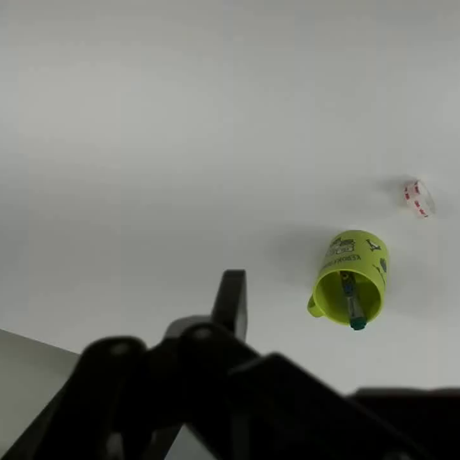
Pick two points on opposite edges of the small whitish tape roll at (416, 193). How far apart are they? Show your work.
Real span ≈ 4.7 cm
Edge pixels: (408, 182), (428, 216)
Span in pixels = sqrt((428 - 408)^2 + (216 - 182)^2) = 39 px
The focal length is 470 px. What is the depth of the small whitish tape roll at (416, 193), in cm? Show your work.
Depth = focal length * real span / span in pixels = 470 * 4.7 / 39 = 56.6 cm
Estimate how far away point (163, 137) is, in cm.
62.8
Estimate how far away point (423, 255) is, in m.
0.619
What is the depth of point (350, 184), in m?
0.593
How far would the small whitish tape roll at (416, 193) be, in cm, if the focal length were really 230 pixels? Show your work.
Depth = focal length * real span / span in pixels = 230 * 4.7 / 39 = 27.7 cm
